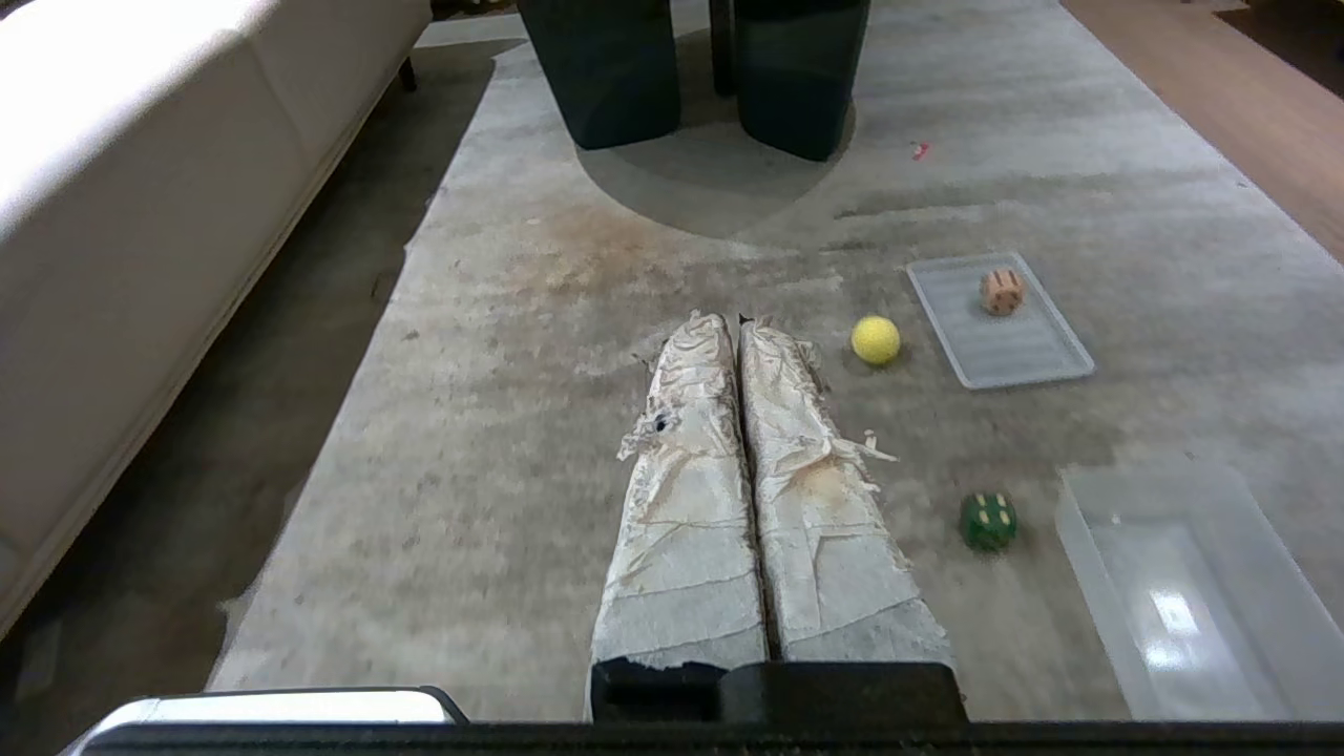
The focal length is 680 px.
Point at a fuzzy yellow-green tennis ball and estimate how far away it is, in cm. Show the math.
Pixel: (875, 339)
Edge pixels: (853, 329), (898, 351)
Span in the image = √((898 − 853)² + (351 − 329)²) = 50 px
Physical span ≈ 6.9 cm
Depth = focal length × physical span ÷ span in the image = 680 × 6.9 ÷ 50 = 93.8 cm
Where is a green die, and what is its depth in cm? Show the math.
Pixel: (987, 507)
Edge pixels: (960, 522), (1016, 522)
Span in the image = 1016 − 960 = 56 px
Physical span ≈ 5.8 cm
Depth = focal length × physical span ÷ span in the image = 680 × 5.8 ÷ 56 = 70.4 cm
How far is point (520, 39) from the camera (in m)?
1.96
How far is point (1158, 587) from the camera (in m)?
0.71
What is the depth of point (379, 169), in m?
1.54
